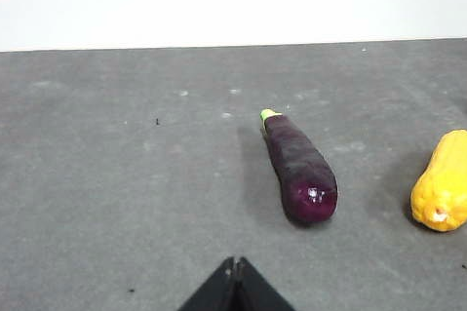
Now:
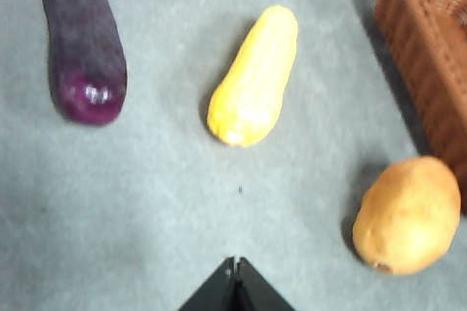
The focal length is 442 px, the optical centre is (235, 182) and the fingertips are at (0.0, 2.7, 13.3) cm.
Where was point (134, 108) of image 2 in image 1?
[347, 216]
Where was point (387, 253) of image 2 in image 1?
out of view
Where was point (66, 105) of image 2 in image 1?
[296, 205]
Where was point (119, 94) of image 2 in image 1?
[333, 193]
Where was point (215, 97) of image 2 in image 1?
[414, 190]
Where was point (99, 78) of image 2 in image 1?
[316, 181]
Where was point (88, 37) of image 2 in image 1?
[304, 162]
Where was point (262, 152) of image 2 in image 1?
out of view
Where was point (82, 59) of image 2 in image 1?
[302, 173]
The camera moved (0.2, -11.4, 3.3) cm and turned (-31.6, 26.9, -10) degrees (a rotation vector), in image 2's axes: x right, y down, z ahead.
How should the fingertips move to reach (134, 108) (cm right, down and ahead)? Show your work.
Match in image 1: (347, 216)
Lens distortion: small
With the camera's turn undone = (347, 216) rotated by (31.6, -26.9, 10) degrees = (147, -46)
Parallax in y = -46 - 108 = -154 px
Pixels from centre = -46 - 182 = -228 px
Depth = (focal length * move down - pixels from centre * move ahead) / parallax = (442 * (-11.4) - (-228) * 3.3) / (-154) = (-5038.8 - (-752.4)) / (-154) = -4286.4 / (-154) = 27.8 cm
Right of the camera = (x - centre x) * depth / focal length = (134 - 235) * 27.8 / 442 = -6.4 cm
Down from the camera = (y - centre y) * depth / focal length = (108 - 182) * 27.8 / 442 = -4.7 cm
Offset = (right, down, depth) - fingertips = (-6.4, -4.7, 27.8) - (0.0, 2.7, 13.3) = (-6.4, -7.4, 14.5) cm
Would closing now pinch that exact spot? no
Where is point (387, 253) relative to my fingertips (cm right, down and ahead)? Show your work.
Match in image 1: out of view, so can't triangulate
Depth by eye: about 28.8 cm
Right of the camera = (x - centre x) * depth / focal length = (387 - 235) * 28.8 / 442 = 9.9 cm
Down from the camera = (y - centre y) * depth / focal length = (253 - 182) * 28.8 / 442 = 4.6 cm
Offset = (right, down, depth) - fingertips = (9.9, 4.6, 28.8) - (0.0, 2.7, 13.3) = (9.9, 1.9, 15.5) cm
Would closing now pinch that exact spot? no
